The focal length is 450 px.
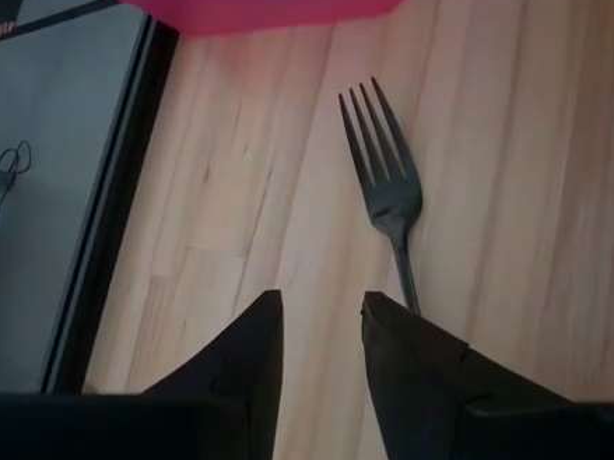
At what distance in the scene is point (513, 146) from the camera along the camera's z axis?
7.07 inches

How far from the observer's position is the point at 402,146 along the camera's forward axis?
20.2 cm

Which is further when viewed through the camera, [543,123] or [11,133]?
[11,133]

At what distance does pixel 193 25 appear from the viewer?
0.285 m

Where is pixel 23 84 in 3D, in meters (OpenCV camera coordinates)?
(-1.549, -0.794, 2.404)

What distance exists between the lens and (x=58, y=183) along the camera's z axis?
1965 millimetres

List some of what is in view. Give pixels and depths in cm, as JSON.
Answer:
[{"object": "grey fork", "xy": [389, 204], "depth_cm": 19.7}]

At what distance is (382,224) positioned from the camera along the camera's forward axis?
0.197m

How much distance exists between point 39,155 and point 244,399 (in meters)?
2.442

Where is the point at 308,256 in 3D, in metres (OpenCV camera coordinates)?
(0.000, 0.013, 0.217)

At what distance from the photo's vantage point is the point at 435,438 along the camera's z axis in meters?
0.067

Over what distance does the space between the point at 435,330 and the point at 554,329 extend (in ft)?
0.318

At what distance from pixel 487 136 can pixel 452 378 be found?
143 millimetres

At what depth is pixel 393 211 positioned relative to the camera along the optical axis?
0.196 meters

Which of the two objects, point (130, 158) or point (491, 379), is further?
point (130, 158)

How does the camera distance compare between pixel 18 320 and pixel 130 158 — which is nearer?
pixel 130 158

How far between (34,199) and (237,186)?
2.175 meters

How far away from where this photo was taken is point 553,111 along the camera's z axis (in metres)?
0.175
